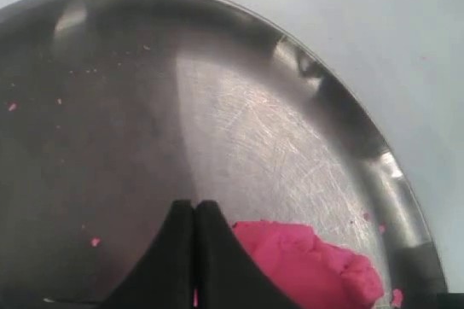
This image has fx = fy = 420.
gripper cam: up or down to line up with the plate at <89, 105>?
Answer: up
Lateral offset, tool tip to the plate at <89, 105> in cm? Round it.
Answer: 4 cm to the left
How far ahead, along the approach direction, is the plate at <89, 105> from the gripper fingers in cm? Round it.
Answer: about 4 cm
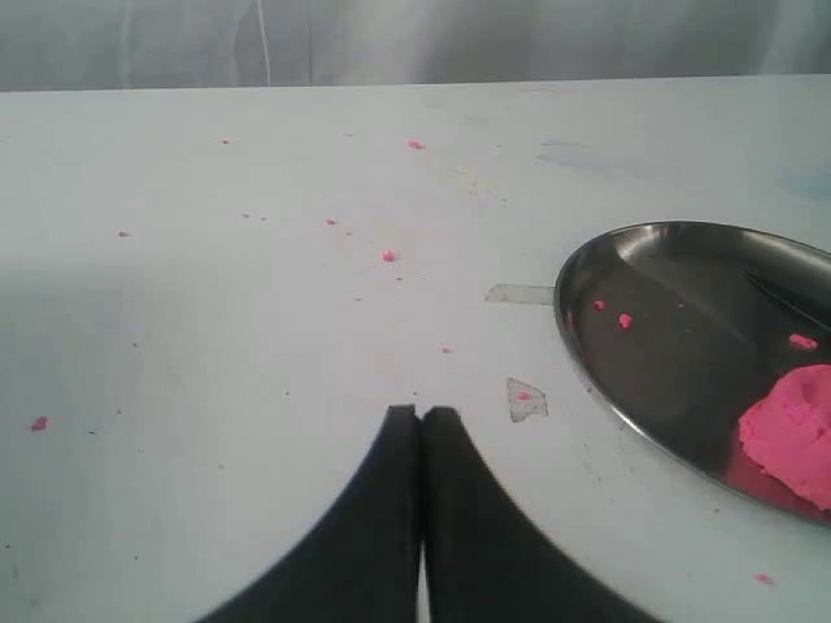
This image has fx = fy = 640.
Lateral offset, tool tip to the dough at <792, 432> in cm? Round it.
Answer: 18 cm to the right
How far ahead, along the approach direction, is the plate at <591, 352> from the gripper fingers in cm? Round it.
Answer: about 23 cm
